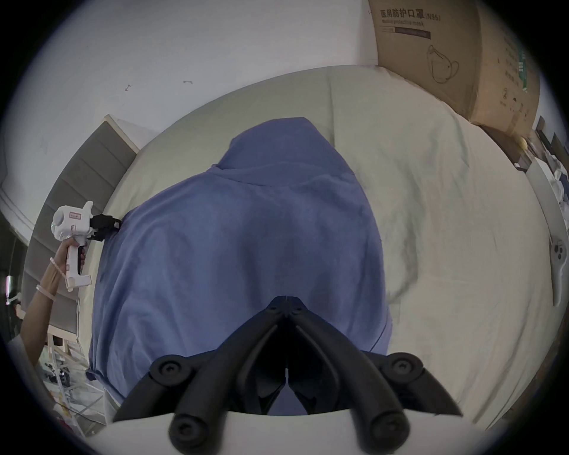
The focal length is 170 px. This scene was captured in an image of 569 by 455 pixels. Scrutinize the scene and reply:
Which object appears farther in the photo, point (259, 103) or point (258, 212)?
point (259, 103)

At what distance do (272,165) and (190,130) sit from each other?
18.91 inches

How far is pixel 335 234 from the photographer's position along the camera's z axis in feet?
0.506

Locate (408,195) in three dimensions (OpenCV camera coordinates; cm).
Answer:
(13.9, -3.6, 15.3)

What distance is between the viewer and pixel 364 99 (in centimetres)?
27.6

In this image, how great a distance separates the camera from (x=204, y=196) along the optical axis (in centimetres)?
22.2

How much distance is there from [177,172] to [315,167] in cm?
31.3

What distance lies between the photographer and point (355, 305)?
0.399 feet

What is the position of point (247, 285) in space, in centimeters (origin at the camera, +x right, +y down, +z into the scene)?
(-3.6, 5.6, 15.6)

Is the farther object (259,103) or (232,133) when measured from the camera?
(259,103)

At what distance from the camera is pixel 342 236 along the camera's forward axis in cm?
15.1

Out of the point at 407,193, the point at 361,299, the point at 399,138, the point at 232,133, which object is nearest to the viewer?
the point at 361,299

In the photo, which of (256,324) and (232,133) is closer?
(256,324)

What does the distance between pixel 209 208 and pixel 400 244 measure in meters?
0.228

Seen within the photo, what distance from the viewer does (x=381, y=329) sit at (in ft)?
0.343

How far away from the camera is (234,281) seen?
0.161 metres

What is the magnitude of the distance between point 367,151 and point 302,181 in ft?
0.346

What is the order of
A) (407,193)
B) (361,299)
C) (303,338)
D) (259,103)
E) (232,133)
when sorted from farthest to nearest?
(259,103) → (232,133) → (407,193) → (361,299) → (303,338)

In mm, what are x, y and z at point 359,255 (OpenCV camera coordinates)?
(67, 24, 139)

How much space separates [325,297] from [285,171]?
0.490 feet

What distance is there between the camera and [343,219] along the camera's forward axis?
158mm

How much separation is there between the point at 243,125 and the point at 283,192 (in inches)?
10.03

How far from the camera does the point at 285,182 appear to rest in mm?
195
